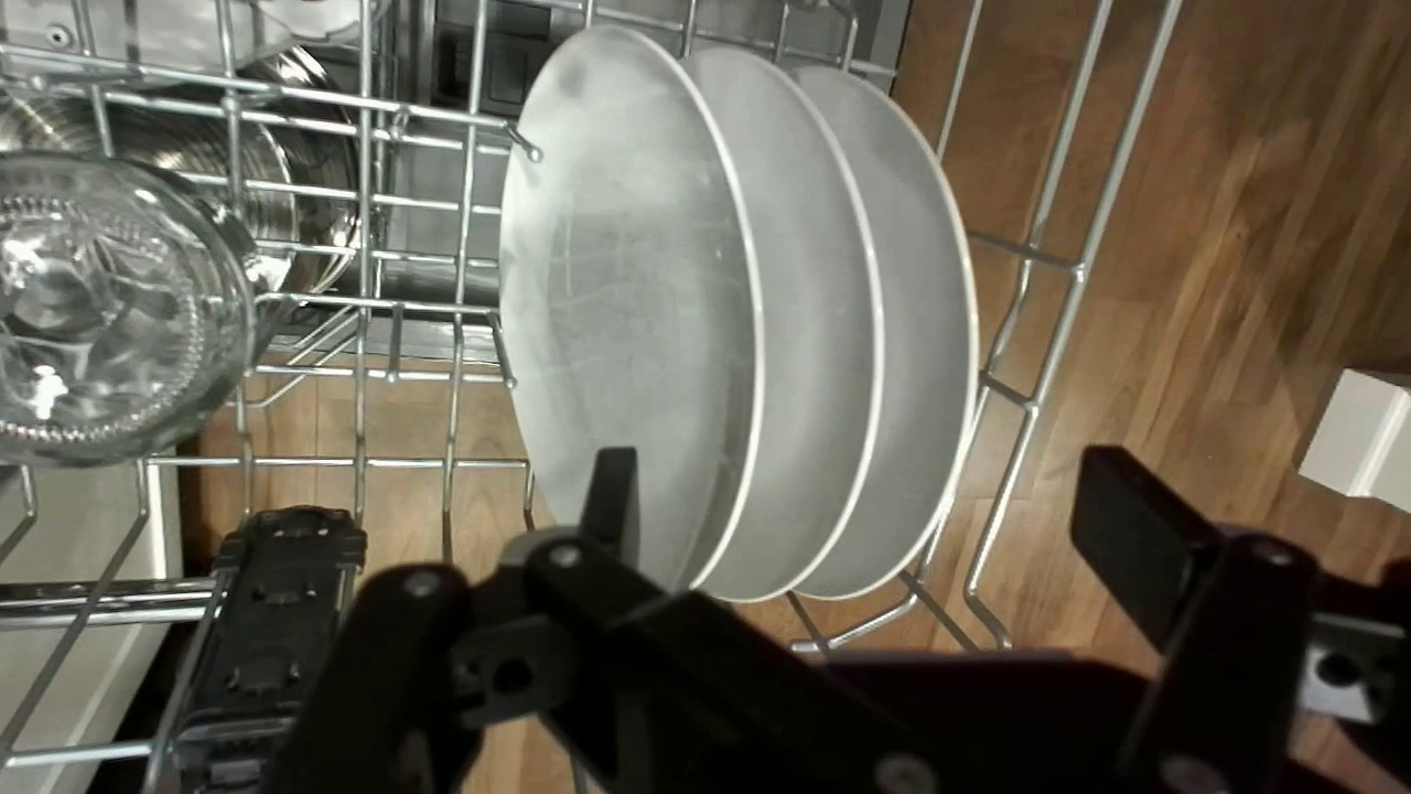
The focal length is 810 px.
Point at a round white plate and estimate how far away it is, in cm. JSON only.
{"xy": [913, 216], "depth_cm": 24.4}
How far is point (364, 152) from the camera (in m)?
0.327
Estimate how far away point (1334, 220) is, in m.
1.268
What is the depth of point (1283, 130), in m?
1.179
